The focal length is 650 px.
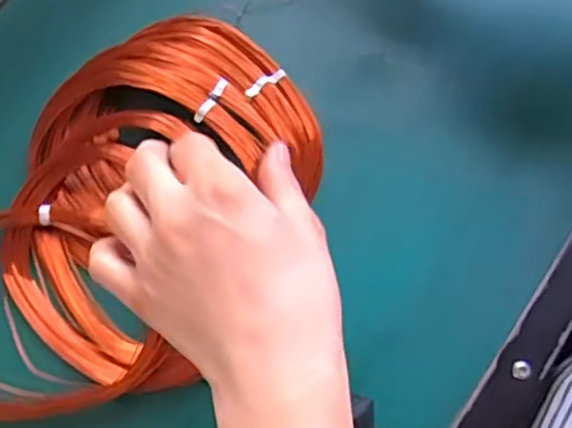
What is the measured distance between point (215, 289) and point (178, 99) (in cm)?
17.3

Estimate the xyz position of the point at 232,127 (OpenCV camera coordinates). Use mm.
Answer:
(-32, -50, 384)

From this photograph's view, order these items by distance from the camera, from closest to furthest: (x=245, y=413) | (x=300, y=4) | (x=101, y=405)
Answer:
(x=245, y=413) < (x=101, y=405) < (x=300, y=4)

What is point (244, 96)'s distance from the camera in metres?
0.394

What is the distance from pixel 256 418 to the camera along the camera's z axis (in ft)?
0.771

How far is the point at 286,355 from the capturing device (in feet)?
0.777

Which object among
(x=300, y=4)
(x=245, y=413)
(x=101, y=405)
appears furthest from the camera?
(x=300, y=4)

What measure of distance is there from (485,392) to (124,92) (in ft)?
0.888

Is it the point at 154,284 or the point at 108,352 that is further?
the point at 108,352

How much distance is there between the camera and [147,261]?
0.261 m

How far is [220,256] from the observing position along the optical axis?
248 mm

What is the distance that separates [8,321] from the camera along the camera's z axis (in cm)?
37.0

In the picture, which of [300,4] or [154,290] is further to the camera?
[300,4]

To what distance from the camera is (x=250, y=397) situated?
0.238 metres

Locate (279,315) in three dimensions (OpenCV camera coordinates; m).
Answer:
(-0.002, 0.038, 0.241)

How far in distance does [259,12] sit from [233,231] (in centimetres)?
23.4

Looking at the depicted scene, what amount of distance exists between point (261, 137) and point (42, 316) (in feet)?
0.539

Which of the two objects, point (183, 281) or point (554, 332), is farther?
point (554, 332)

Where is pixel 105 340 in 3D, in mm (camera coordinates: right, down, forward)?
(-103, 72, 367)

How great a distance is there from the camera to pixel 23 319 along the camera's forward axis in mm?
369

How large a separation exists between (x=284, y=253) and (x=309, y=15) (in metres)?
0.236

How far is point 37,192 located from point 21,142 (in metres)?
0.099

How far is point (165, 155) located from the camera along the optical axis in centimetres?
28.9
